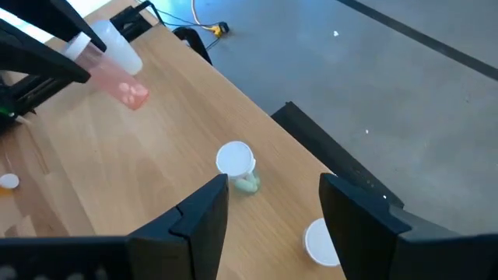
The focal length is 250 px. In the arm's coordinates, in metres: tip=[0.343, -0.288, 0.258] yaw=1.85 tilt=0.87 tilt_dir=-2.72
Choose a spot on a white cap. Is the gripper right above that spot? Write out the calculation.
White cap: pixel (236, 162)
Going straight down, the gripper lands at: (290, 228)
Error right in the picture ~ -0.033 m
Error up in the picture ~ 0.035 m
Picture right, in the arm's axes = (cos(yaw), sin(yaw)) = (cos(1.85), sin(1.85)) = (-0.276, 0.961)
Picture up, in the arm's axes = (-sin(yaw), cos(yaw)) = (-0.961, -0.276)
Move = error right * picture right + error up * picture up = -0.033 * (-0.276, 0.961) + 0.035 * (-0.961, -0.276) = (-0.025, -0.041) m
Goal = tip + move = (0.343, -0.288) + (-0.025, -0.041) = (0.318, -0.329) m
Distance to move = sqrt((-0.025)**2 + (-0.041)**2) = 0.048 m
Lined up (within 0.02 m)? 0.048 >= 0.02, so no
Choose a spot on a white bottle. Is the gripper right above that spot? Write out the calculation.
White bottle: pixel (120, 51)
Going straight down, the gripper lands at: (290, 228)
Error right in the picture ~ -0.177 m
Error up in the picture ~ 0.186 m
Picture right, in the arm's axes = (cos(yaw), sin(yaw)) = (cos(1.85), sin(1.85)) = (-0.276, 0.961)
Picture up, in the arm's axes = (-sin(yaw), cos(yaw)) = (-0.961, -0.276)
Move = error right * picture right + error up * picture up = -0.177 * (-0.276, 0.961) + 0.186 * (-0.961, -0.276) = (-0.130, -0.221) m
Goal = tip + move = (0.343, -0.288) + (-0.130, -0.221) = (0.213, -0.509) m
Distance to move = sqrt((-0.130)**2 + (-0.221)**2) = 0.256 m
Lined up (within 0.02 m)? 0.256 >= 0.02, so no
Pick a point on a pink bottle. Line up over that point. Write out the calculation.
Pink bottle: pixel (111, 78)
Going straight down, the gripper lands at: (290, 228)
Error right in the picture ~ -0.133 m
Error up in the picture ~ 0.104 m
Picture right, in the arm's axes = (cos(yaw), sin(yaw)) = (cos(1.85), sin(1.85)) = (-0.276, 0.961)
Picture up, in the arm's axes = (-sin(yaw), cos(yaw)) = (-0.961, -0.276)
Move = error right * picture right + error up * picture up = -0.133 * (-0.276, 0.961) + 0.104 * (-0.961, -0.276) = (-0.063, -0.157) m
Goal = tip + move = (0.343, -0.288) + (-0.063, -0.157) = (0.280, -0.445) m
Distance to move = sqrt((-0.063)**2 + (-0.157)**2) = 0.169 m
Already lined up (within 0.02 m)? 0.169 >= 0.02, so no
